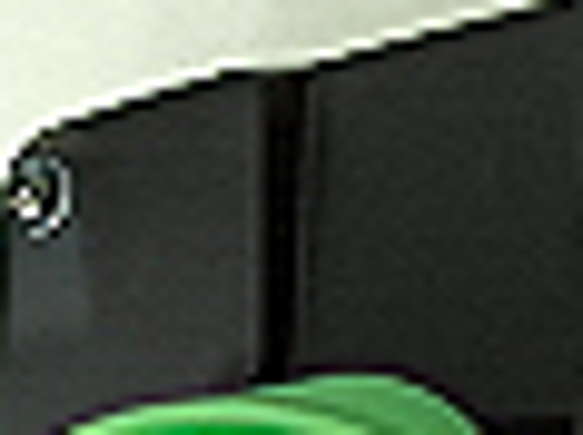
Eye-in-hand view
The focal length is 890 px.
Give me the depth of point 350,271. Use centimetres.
approx. 53.7 centimetres
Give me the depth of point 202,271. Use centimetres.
approx. 55.6 centimetres
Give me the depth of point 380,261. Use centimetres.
approx. 52.6 centimetres
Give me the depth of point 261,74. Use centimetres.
approx. 57.8 centimetres
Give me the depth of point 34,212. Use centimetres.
approx. 62.6 centimetres
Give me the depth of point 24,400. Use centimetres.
approx. 61.8 centimetres
